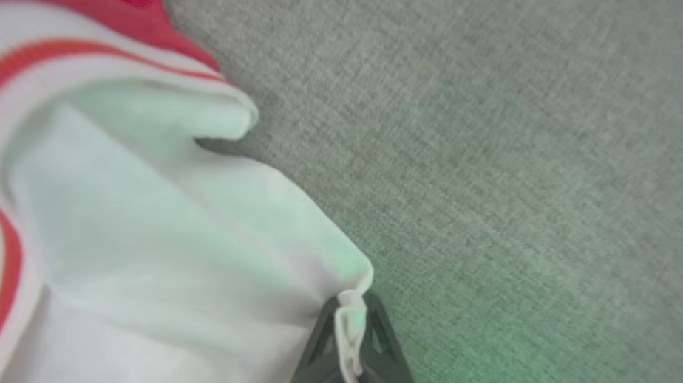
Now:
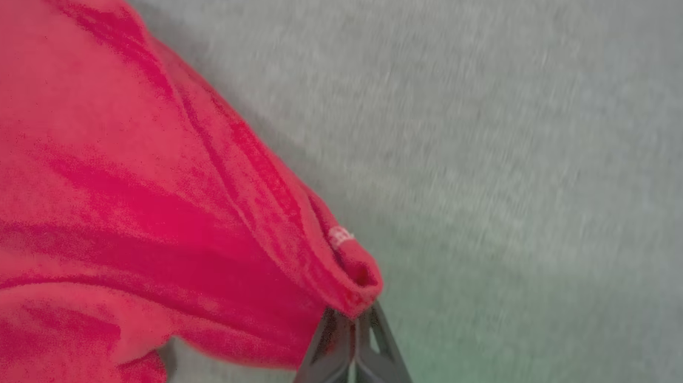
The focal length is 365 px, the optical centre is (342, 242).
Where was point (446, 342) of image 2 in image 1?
[638, 360]
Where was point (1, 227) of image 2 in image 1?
out of view
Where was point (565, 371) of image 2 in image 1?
out of view
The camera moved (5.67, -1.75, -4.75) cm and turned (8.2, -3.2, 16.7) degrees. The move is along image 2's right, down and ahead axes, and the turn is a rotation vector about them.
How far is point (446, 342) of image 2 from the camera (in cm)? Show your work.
In image 1: (638, 360)
Lens distortion: too large to triangulate
Depth ≈ 13.8 cm
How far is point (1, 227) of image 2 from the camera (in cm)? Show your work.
In image 1: out of view, so can't triangulate
Depth ≈ 13.6 cm
